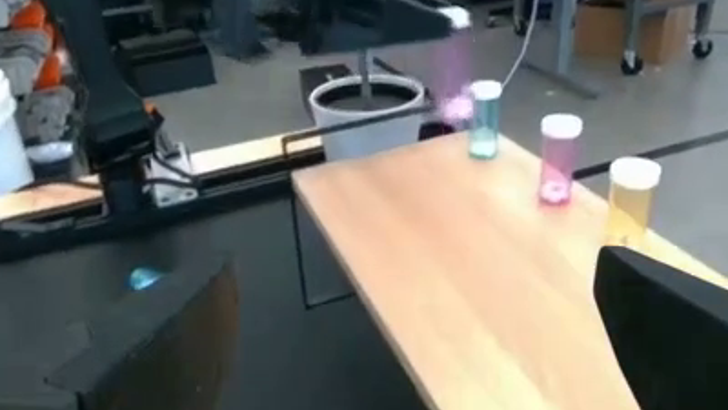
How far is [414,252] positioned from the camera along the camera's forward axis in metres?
0.396

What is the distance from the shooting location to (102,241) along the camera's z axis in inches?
27.85

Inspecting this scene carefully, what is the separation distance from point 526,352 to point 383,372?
213 millimetres

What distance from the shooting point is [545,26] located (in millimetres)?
4204

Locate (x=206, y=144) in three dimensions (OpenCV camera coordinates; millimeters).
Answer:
(-803, -308, 2976)

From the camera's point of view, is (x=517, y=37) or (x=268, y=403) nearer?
(x=268, y=403)

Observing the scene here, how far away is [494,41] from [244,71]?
177.1 centimetres

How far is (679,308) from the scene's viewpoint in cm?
8.2

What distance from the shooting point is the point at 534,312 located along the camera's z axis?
33.7 cm

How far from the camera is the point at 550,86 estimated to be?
342.4 cm

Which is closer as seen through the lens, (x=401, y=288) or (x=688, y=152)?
(x=401, y=288)

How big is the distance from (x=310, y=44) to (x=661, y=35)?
370.7cm

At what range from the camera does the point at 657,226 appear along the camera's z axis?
2.128 m

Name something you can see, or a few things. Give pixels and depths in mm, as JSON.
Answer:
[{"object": "teal bottle", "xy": [483, 121], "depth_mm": 493}, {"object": "pink bottle", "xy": [559, 157], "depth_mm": 415}, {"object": "yellow bottle", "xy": [630, 195], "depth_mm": 344}]

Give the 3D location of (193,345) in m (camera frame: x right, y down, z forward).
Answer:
(-0.024, 0.020, 0.085)

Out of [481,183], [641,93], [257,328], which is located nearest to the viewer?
[481,183]

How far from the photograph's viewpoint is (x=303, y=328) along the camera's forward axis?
0.555 meters

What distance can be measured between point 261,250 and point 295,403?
0.748 feet
